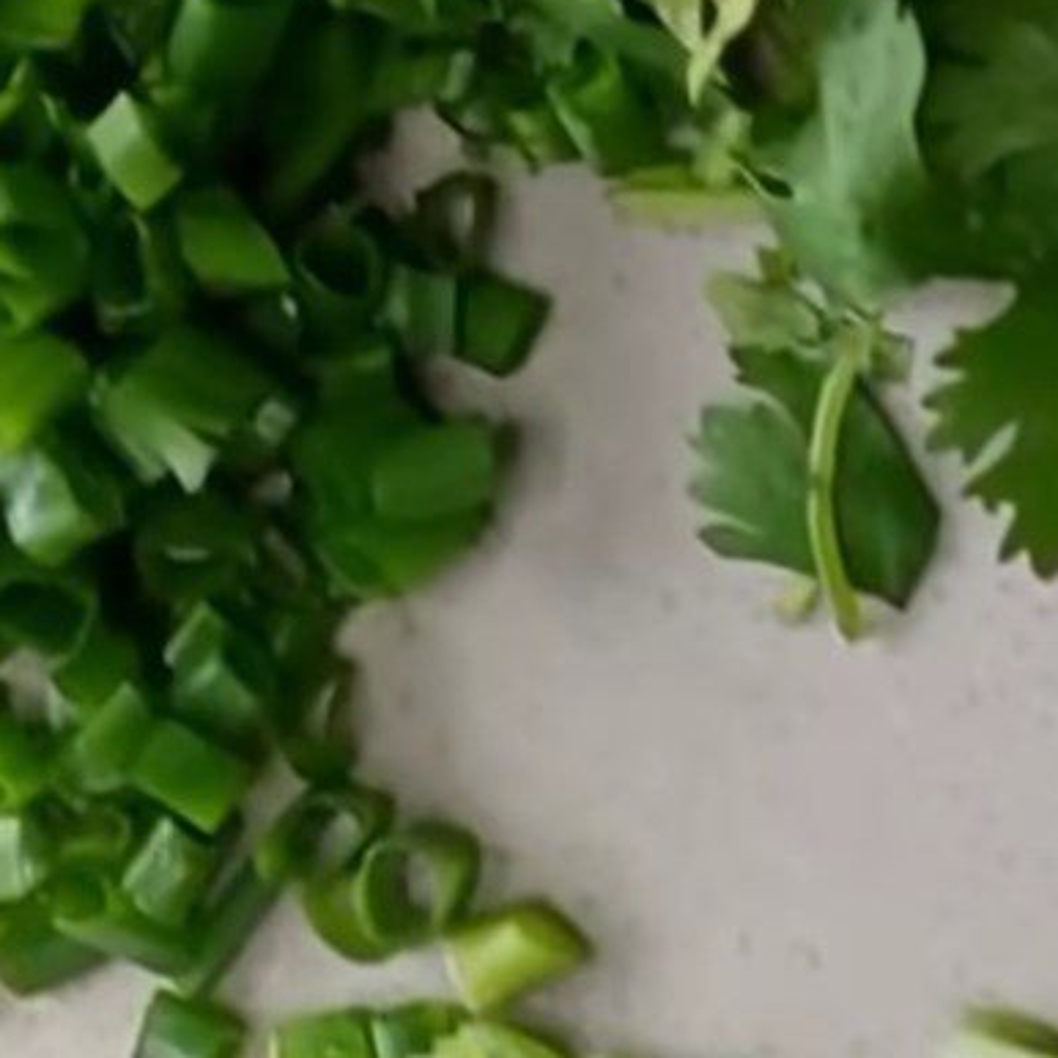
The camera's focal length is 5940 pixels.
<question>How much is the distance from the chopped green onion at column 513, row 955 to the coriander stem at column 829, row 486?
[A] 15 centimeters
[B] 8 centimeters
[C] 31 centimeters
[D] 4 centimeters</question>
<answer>D</answer>
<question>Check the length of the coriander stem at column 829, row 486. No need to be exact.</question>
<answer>2 centimeters</answer>
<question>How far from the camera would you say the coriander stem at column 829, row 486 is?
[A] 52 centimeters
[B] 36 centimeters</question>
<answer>B</answer>
